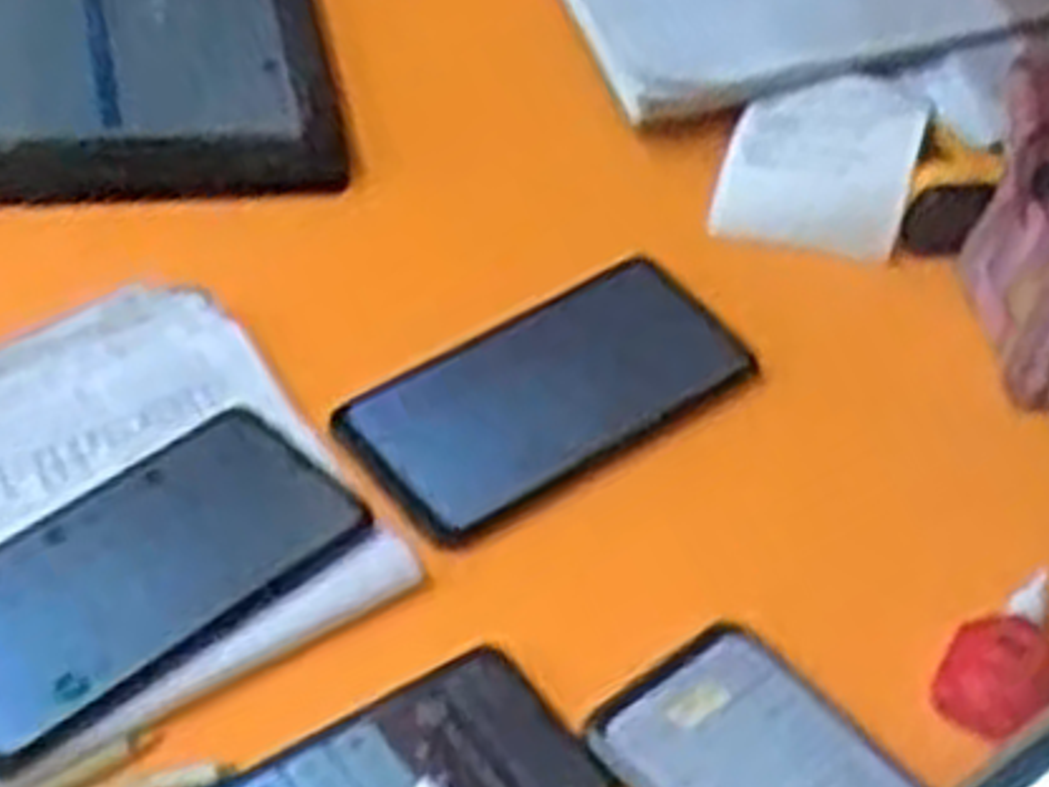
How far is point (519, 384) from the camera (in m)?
0.746
